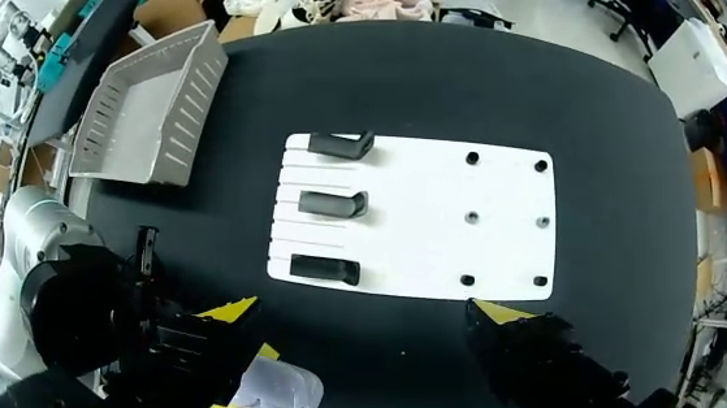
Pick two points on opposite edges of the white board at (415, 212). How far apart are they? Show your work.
Real size ≈ 15.9 cm
Edges: (408, 297), (422, 139)
Size in pixels = √((422 − 408)² + (297 − 139)²) = 159 px
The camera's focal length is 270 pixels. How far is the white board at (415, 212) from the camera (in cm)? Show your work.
Distance = focal length × real size ÷ size in pixels = 270 × 15.9 ÷ 159 = 27.0 cm
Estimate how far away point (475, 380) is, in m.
0.23
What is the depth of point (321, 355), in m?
0.25
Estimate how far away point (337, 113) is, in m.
0.30
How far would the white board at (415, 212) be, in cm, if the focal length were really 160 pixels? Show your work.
Distance = focal length × real size ÷ size in pixels = 160 × 15.9 ÷ 159 = 16.0 cm
